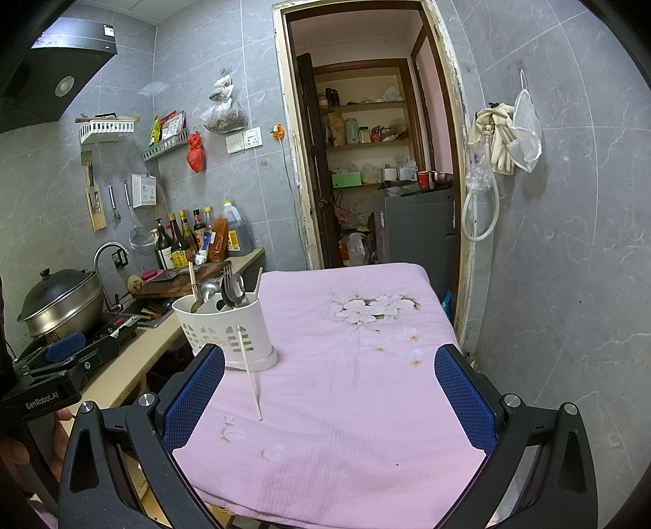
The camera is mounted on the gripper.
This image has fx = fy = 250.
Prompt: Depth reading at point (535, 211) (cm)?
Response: 58.0 cm from the camera.

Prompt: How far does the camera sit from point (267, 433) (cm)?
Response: Close to 26.4 cm.

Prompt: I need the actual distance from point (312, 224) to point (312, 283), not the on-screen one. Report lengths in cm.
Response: Somewhere around 44.6 cm.

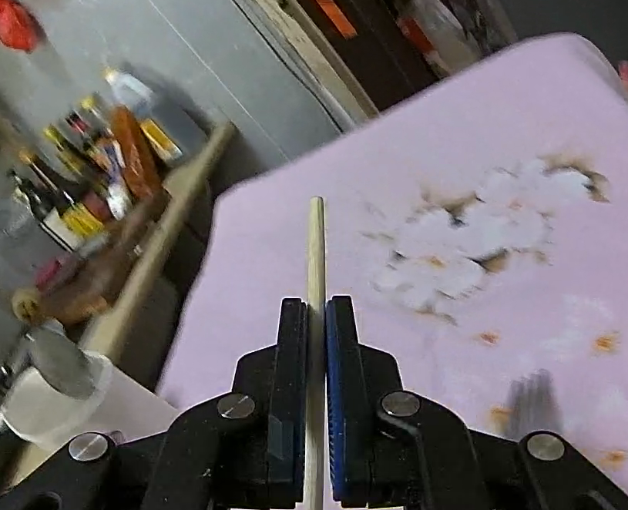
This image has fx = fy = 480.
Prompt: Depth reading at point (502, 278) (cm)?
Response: 28.8 cm from the camera.

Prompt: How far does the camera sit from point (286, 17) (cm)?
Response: Close to 77.5 cm.

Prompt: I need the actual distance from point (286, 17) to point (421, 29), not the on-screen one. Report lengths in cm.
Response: Somewhere around 95.5 cm.

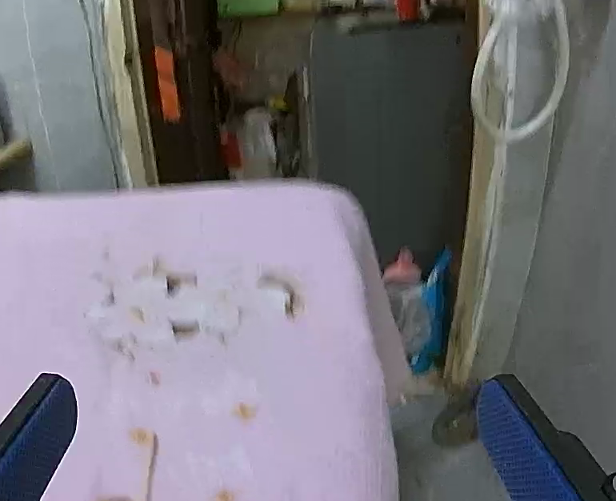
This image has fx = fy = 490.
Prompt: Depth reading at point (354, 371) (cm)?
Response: 33.4 cm from the camera.

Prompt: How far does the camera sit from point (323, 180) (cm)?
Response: Close to 132.0 cm.

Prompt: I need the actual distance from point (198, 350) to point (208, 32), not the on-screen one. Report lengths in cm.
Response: Somewhere around 154.0 cm.

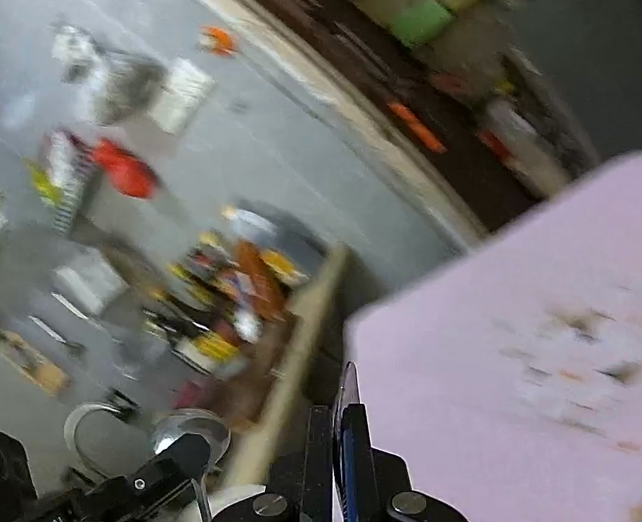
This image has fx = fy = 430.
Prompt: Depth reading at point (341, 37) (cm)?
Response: 142.9 cm from the camera.

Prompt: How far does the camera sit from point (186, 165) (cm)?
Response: Close to 96.2 cm.

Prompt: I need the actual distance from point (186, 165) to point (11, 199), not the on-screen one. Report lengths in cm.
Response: Somewhere around 58.2 cm.

